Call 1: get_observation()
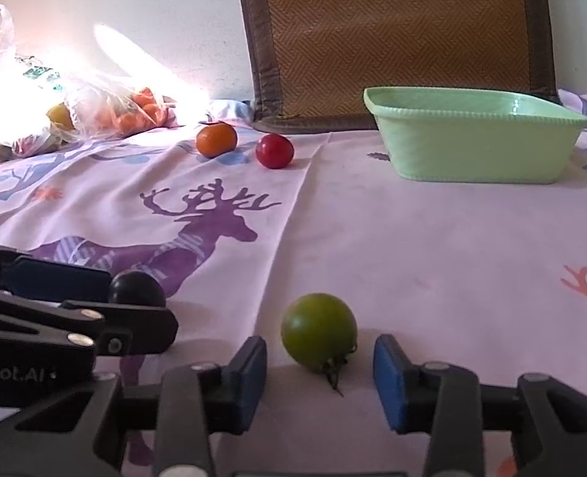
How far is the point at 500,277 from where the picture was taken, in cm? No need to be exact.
20
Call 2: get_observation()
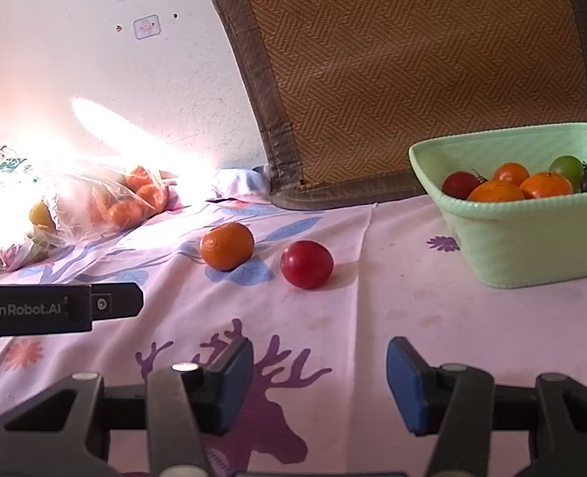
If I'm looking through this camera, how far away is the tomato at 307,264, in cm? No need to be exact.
26
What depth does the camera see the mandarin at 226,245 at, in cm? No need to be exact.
31
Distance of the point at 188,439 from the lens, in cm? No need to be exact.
7
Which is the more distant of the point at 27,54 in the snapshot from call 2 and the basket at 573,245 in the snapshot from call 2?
point at 27,54 in the snapshot from call 2
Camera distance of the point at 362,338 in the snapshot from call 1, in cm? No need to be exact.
17
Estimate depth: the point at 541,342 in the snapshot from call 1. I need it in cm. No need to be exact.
16
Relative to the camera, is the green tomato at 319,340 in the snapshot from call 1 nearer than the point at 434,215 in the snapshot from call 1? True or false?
True.
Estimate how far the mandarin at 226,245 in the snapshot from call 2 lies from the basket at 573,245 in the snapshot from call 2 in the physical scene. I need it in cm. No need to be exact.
22
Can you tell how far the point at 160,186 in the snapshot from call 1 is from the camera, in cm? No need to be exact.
34
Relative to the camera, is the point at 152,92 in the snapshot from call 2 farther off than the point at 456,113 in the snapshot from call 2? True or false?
True.
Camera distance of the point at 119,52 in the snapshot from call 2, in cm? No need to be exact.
49
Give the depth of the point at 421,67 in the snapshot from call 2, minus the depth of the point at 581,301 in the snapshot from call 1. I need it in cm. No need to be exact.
24
